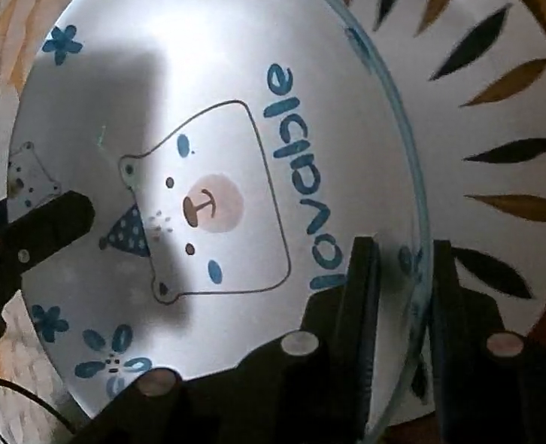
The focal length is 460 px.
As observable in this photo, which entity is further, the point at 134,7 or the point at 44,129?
the point at 44,129

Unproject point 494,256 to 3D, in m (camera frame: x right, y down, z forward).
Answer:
(0.075, 0.014, 0.145)

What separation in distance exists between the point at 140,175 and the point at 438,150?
11.8cm

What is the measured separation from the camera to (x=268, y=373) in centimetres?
7.7

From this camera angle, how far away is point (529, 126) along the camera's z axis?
0.133 meters

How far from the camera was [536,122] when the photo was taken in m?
0.131

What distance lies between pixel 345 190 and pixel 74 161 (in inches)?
5.01

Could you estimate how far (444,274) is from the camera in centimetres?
9.5

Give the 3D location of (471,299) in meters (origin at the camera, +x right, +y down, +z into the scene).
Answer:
(0.041, 0.017, 0.090)

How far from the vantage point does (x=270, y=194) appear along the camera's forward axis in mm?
147

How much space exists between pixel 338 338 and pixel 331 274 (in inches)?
2.00

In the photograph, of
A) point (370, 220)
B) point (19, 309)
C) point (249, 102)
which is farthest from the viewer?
point (19, 309)

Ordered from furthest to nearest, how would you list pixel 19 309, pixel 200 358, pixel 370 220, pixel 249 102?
pixel 19 309 > pixel 200 358 > pixel 249 102 > pixel 370 220

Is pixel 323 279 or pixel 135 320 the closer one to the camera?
pixel 323 279

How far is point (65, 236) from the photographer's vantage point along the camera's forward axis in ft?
0.574

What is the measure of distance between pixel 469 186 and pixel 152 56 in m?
0.129

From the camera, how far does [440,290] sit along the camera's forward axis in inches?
3.59

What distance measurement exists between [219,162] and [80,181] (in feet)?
0.255

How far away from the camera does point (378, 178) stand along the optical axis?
123 millimetres

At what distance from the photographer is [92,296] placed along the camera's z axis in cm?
19.4

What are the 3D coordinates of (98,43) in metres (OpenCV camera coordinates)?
(-0.074, -0.067, 0.168)

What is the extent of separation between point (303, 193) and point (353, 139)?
0.077 feet

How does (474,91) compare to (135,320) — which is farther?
(135,320)
